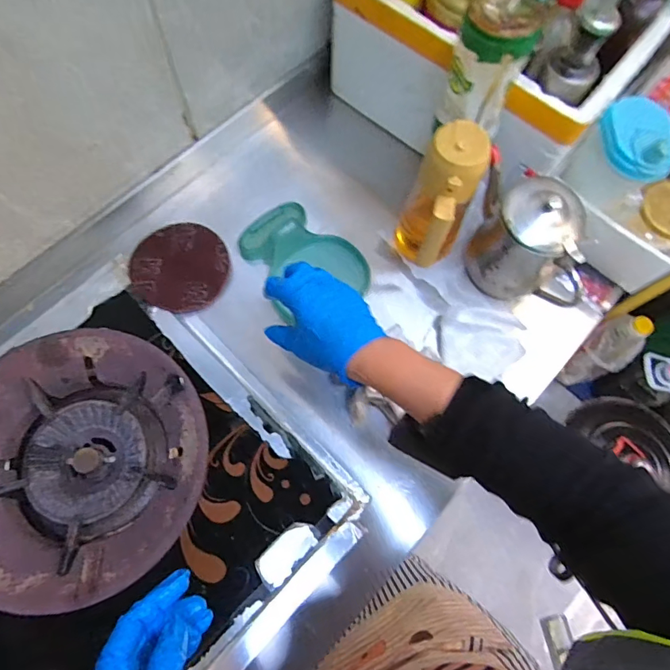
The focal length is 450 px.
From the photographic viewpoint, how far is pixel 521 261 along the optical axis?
490 mm

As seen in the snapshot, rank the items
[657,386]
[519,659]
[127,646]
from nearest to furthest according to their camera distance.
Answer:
[127,646] < [519,659] < [657,386]

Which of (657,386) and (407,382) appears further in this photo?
(657,386)

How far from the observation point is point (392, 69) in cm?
57.6

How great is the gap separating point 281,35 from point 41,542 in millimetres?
615

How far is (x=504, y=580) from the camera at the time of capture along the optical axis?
43.75 inches

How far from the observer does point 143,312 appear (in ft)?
1.766

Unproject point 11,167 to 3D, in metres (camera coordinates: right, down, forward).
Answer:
(-0.300, -0.155, 0.416)

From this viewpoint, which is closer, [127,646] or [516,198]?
[127,646]

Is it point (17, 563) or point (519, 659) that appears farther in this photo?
point (519, 659)

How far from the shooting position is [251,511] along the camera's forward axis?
0.482 meters

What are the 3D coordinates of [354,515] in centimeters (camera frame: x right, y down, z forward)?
(2.1, 19.5, 48.6)

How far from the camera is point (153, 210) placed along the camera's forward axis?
1.915 feet

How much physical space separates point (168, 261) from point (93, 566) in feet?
1.115

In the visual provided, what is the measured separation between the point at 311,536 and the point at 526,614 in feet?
2.987

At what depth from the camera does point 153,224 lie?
0.592m

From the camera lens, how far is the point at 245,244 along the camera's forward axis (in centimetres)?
56.4

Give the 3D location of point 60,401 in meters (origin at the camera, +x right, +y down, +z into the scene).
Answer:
(-0.294, 0.072, 0.480)

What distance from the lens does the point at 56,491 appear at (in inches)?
17.80

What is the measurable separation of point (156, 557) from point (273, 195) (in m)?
0.476

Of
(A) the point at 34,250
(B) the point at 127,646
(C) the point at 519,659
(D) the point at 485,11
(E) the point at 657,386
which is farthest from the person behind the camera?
(E) the point at 657,386

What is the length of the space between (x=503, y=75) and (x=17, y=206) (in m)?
0.485

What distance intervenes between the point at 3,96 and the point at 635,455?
1149 millimetres
